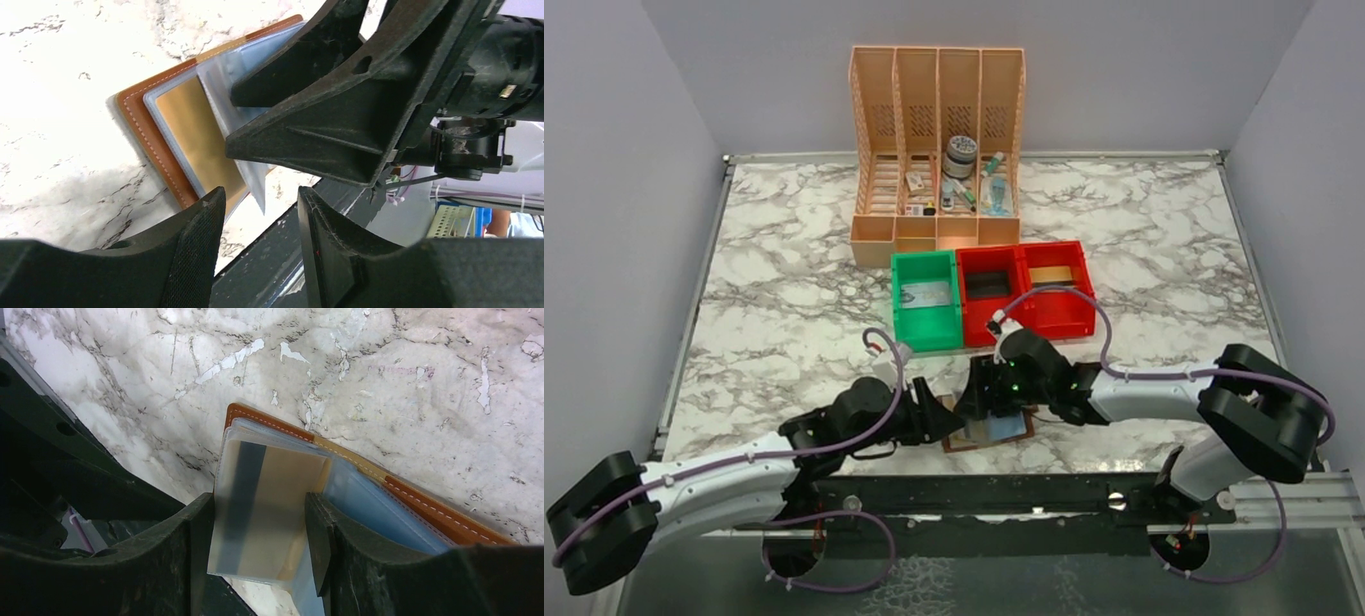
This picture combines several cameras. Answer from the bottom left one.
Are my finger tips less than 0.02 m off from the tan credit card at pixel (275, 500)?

yes

